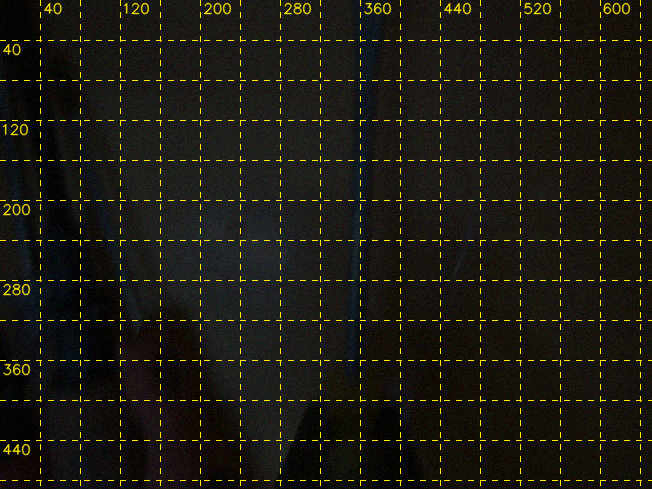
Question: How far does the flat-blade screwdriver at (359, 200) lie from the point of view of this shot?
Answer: Its depth is about 0.074 metres.

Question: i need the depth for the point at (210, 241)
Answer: Close to 0.101 metres.

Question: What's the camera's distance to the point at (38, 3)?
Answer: That's 0.094 metres.

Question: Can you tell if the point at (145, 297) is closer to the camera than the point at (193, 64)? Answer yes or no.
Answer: No.

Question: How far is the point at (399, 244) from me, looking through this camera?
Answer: I'd estimate 0.091 metres.

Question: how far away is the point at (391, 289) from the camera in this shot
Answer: Estimated at 0.097 metres.

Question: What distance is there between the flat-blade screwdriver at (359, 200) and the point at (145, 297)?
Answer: The distance is about 0.082 metres.

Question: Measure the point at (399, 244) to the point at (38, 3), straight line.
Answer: It's about 0.123 metres.

